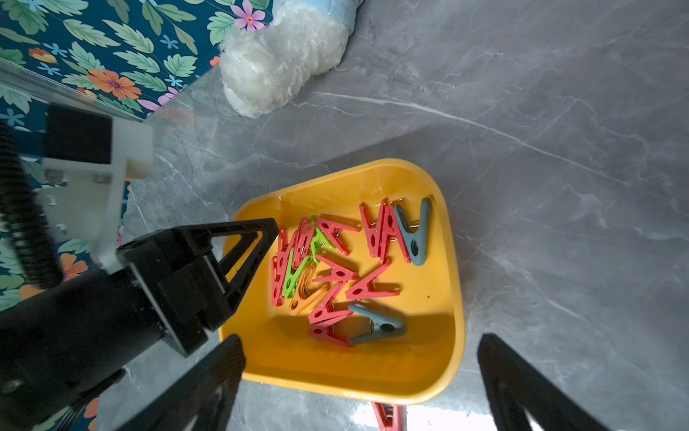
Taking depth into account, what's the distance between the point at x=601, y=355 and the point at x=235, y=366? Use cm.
23
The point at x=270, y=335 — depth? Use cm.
27
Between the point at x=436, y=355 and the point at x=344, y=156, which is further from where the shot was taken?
point at x=344, y=156
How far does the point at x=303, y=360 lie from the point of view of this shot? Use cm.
23
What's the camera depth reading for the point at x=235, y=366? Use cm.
10
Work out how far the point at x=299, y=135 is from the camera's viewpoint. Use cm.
34
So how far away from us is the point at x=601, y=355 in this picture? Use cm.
16
